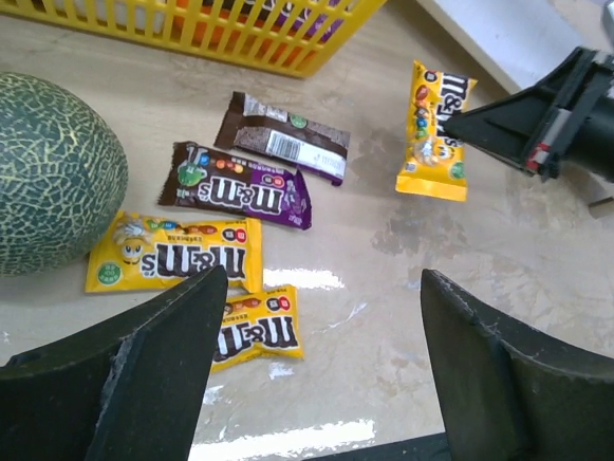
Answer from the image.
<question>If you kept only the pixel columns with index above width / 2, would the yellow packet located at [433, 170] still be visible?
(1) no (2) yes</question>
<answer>2</answer>
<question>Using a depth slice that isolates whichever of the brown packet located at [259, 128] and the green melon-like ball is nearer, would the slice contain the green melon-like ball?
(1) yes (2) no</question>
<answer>1</answer>
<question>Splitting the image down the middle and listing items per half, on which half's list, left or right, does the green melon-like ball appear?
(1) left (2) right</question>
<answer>1</answer>
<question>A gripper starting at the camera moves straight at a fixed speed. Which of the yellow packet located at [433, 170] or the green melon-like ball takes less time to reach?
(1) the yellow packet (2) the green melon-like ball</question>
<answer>2</answer>
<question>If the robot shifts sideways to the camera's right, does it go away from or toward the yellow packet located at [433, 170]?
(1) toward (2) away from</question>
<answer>1</answer>
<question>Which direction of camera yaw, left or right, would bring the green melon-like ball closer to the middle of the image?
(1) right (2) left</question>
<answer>2</answer>
